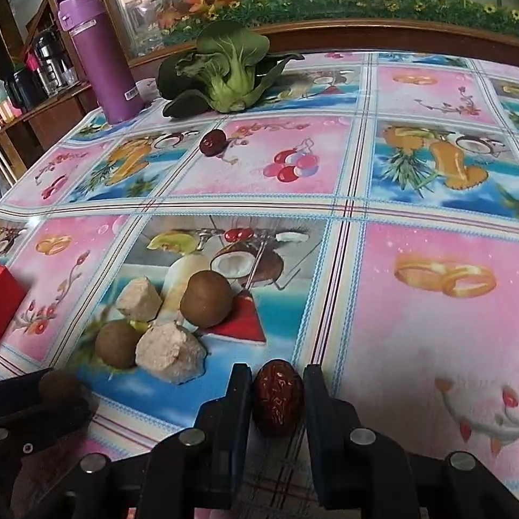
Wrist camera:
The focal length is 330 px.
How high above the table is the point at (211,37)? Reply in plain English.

Relative to the table, the height of the point at (211,37) is 0.087 m.

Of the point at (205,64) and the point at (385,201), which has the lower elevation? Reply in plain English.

The one that's lower is the point at (385,201).

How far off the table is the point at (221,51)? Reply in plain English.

Measured up from the table, the point at (221,51) is at 0.070 m.

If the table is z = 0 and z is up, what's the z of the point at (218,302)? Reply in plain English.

Relative to the table, the height of the point at (218,302) is 0.015 m.

